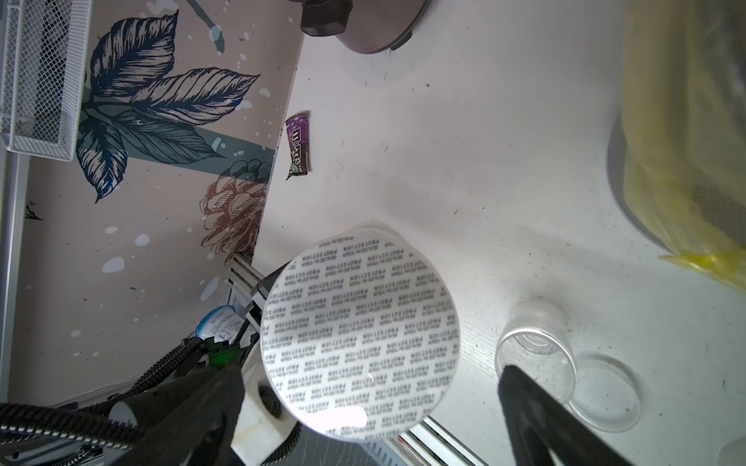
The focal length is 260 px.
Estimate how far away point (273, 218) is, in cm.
61.2
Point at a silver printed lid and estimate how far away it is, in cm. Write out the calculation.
Position in the image: (361, 319)
Opposite edges: (311, 248), (408, 428)
Span in pixels = √((408 - 311)² + (428 - 248)²) = 204 px
Physical span ≈ 8.2 cm
Distance = focal length · physical span / span in pixels = 260 · 8.2 / 204 = 10.5 cm
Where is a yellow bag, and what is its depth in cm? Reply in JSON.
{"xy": [672, 60], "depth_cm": 9.4}
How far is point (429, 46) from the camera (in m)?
0.410
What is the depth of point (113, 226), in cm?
48.3
